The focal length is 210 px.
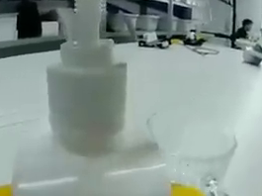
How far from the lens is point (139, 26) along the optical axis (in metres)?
3.20

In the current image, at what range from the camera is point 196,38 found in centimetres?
136.1

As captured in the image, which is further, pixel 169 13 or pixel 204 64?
pixel 169 13

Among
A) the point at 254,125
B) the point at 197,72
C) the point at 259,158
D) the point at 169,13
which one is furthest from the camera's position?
the point at 169,13

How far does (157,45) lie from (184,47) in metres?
0.20

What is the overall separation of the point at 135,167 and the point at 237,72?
0.81m

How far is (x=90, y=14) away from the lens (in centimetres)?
7.8

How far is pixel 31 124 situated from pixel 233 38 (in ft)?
6.80

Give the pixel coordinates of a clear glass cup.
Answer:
[194, 157]

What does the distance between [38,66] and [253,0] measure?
5443 millimetres

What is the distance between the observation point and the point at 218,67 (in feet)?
2.65

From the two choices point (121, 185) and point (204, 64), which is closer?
point (121, 185)

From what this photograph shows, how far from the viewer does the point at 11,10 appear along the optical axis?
2.23 metres

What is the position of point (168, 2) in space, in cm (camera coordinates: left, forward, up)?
(-72.2, 342.3, 167.2)

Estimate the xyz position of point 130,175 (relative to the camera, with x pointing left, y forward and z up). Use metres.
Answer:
(0.000, 0.082, -0.032)

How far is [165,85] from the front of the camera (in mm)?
543

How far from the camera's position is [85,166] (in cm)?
8.0

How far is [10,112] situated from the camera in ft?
1.12
